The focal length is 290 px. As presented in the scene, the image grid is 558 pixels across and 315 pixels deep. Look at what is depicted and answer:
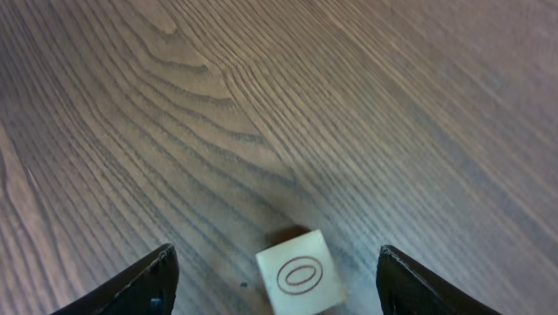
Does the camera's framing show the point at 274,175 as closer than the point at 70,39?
Yes

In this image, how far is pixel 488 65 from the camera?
0.184 metres

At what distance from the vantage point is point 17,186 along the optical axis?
158mm

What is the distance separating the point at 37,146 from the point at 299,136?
0.155 m

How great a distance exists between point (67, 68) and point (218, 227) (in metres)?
0.145

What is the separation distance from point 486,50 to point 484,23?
0.023 meters

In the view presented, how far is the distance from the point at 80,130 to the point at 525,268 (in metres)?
0.258

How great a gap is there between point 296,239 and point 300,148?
0.060 metres

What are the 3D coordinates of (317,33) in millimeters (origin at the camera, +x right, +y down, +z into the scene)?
(26, -83, 191)

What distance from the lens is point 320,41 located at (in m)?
0.188

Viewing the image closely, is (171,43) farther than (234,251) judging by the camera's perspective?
Yes

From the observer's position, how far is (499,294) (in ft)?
0.468

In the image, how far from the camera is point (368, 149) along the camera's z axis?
0.542 feet

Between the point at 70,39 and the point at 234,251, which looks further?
the point at 70,39

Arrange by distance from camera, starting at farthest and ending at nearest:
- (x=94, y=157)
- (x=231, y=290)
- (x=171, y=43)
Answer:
(x=171, y=43) → (x=94, y=157) → (x=231, y=290)

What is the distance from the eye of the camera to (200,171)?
16.1cm

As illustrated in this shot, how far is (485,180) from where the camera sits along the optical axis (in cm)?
16.0

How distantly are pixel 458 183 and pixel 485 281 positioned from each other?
51mm

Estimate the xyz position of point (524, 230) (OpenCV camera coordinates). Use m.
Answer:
(0.131, 0.039, 0.152)

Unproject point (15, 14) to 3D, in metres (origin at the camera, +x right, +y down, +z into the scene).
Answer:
(-0.184, -0.099, 0.194)

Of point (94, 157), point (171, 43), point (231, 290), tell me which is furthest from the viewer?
point (171, 43)

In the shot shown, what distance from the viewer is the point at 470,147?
0.166 m

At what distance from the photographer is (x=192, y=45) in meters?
0.187
